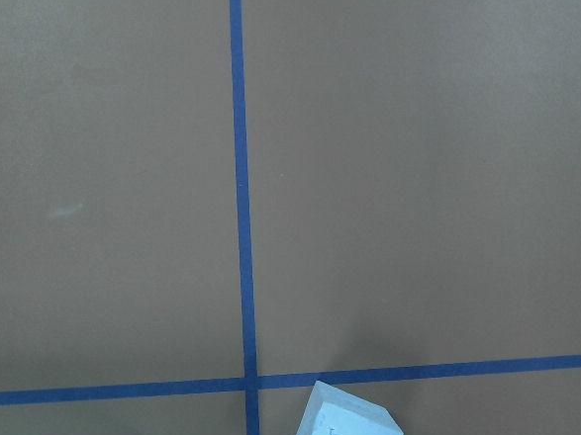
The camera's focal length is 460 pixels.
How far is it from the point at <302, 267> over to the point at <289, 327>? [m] About 0.049 metres, straight-line.
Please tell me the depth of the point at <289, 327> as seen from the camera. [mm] The depth is 366 millimetres.
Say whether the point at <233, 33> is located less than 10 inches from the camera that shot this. no
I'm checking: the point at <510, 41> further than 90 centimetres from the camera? no
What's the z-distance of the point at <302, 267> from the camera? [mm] About 371 millimetres.
